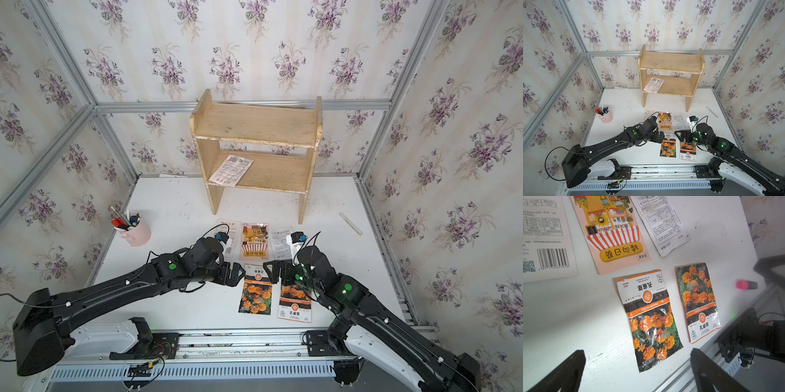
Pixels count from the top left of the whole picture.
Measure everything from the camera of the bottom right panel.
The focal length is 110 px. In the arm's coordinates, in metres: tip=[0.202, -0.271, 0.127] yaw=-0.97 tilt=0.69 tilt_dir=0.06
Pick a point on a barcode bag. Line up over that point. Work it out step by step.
Barcode bag: pixel (524, 237)
Where the gripper would land: (613, 328)
Error right in the picture: about -0.131 m
Error up in the picture: about 0.134 m
Picture right, in the arm's axes = (cos(yaw), sin(yaw)) = (cos(-0.97), sin(-0.97)) = (0.565, -0.825)
Picture up, in the arm's axes = (-sin(yaw), cos(yaw)) = (0.825, 0.565)
Move = error right * picture right + error up * picture up = -0.131 * (0.565, -0.825) + 0.134 * (0.825, 0.565) = (0.037, 0.184) m
New position = tip + move = (0.202, -0.271) + (0.037, 0.184) = (0.239, -0.087) m
Length of the move = sqrt(0.037^2 + 0.184^2) = 0.188 m
Already lined up (within 0.02 m)? 0.188 >= 0.02, so no
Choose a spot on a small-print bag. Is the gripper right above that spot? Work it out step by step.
Small-print bag: pixel (663, 223)
Where the gripper would land: (613, 328)
Error right in the picture: about 0.111 m
Error up in the picture: about 0.216 m
Picture right, in the arm's axes = (cos(yaw), sin(yaw)) = (cos(-0.97), sin(-0.97)) = (0.565, -0.825)
Picture up, in the arm's axes = (-sin(yaw), cos(yaw)) = (0.825, 0.565)
Move = error right * picture right + error up * picture up = 0.111 * (0.565, -0.825) + 0.216 * (0.825, 0.565) = (0.241, 0.030) m
New position = tip + move = (0.202, -0.271) + (0.241, 0.030) = (0.443, -0.241) m
Length of the move = sqrt(0.241^2 + 0.030^2) = 0.243 m
Lined up (within 0.02 m)? 0.243 >= 0.02, so no
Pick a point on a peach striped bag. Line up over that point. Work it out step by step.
Peach striped bag: pixel (615, 233)
Where the gripper would land: (613, 328)
Error right in the picture: about 0.000 m
Error up in the picture: about 0.168 m
Picture right, in the arm's axes = (cos(yaw), sin(yaw)) = (cos(-0.97), sin(-0.97)) = (0.565, -0.825)
Picture up, in the arm's axes = (-sin(yaw), cos(yaw)) = (0.825, 0.565)
Move = error right * picture right + error up * picture up = 0.000 * (0.565, -0.825) + 0.168 * (0.825, 0.565) = (0.139, 0.095) m
New position = tip + move = (0.202, -0.271) + (0.139, 0.095) = (0.341, -0.176) m
Length of the move = sqrt(0.139^2 + 0.095^2) = 0.168 m
Already lined up (within 0.02 m)? 0.168 >= 0.02, so no
